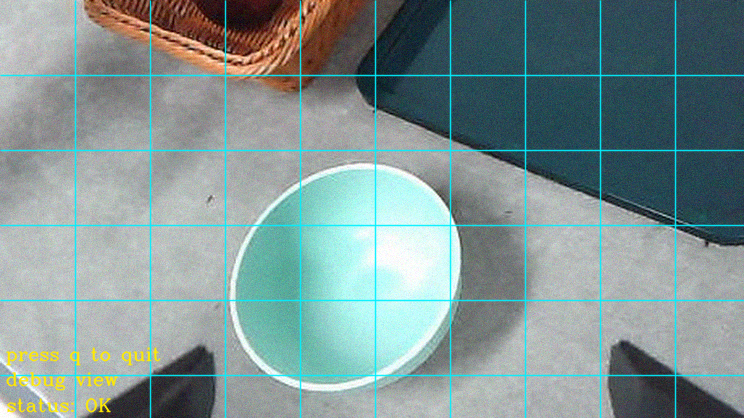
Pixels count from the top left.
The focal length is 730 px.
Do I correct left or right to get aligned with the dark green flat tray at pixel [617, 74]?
right
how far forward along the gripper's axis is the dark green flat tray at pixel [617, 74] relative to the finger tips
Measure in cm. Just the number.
31.9
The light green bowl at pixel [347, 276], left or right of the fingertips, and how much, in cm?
3.7 left
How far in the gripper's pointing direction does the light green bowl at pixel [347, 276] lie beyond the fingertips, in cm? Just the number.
26.7
